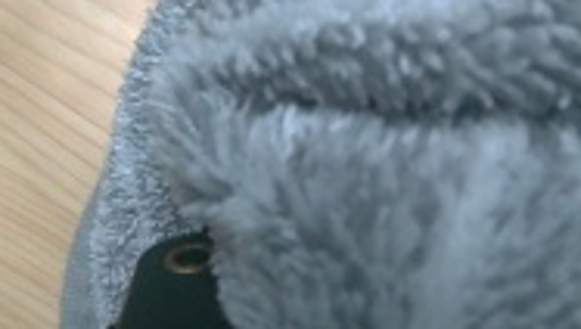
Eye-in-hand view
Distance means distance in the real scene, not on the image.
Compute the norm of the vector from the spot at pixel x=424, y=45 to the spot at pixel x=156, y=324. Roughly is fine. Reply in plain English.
I get 0.04 m.
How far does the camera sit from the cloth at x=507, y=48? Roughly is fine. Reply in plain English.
Looks like 0.06 m.
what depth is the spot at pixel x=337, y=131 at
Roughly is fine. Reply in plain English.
Around 0.07 m.
